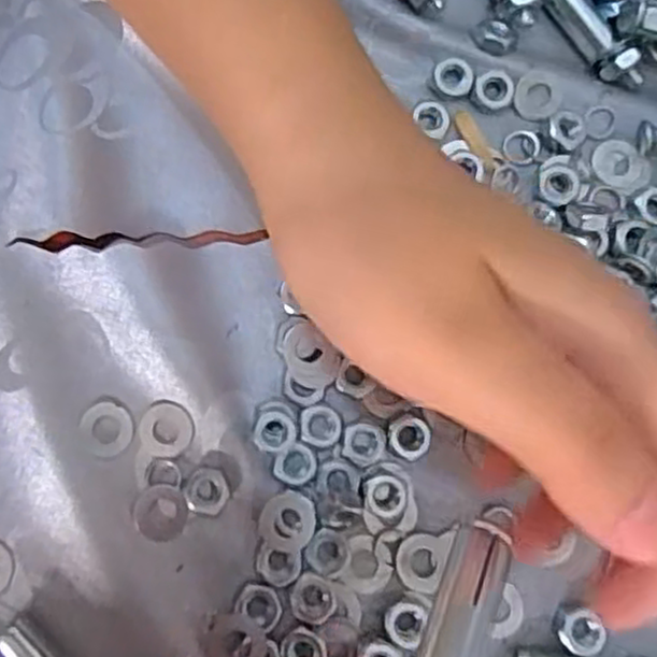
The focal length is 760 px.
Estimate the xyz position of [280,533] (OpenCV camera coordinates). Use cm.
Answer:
(-1.5, 6.0, 23.7)

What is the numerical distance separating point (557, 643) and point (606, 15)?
0.200 m

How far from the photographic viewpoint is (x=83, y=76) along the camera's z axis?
23.7cm

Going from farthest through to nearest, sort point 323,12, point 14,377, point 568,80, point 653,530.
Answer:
point 568,80, point 14,377, point 323,12, point 653,530

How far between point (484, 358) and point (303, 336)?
0.103 m

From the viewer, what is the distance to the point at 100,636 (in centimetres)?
23.3

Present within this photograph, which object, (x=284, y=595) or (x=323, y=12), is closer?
(x=323, y=12)

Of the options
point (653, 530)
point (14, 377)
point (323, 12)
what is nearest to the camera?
point (653, 530)

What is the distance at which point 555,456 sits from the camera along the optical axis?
147 millimetres

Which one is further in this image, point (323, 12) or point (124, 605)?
point (124, 605)

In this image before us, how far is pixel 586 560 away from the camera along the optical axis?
0.255 meters

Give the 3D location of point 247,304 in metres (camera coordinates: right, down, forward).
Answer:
(-0.026, -0.008, 0.243)

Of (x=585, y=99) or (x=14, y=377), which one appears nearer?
(x=14, y=377)

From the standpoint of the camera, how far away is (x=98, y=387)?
23.5 centimetres

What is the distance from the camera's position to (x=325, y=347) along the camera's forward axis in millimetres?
241

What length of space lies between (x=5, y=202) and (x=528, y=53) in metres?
0.182

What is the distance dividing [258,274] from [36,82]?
9.9 centimetres

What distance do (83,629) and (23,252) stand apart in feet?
0.380

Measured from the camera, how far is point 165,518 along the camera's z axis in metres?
0.237

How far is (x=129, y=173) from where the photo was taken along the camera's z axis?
9.38 inches

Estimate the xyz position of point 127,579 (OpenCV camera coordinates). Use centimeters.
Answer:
(-6.1, 7.5, 23.4)

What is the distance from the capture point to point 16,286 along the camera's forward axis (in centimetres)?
23.2

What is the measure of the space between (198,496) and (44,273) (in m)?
0.084
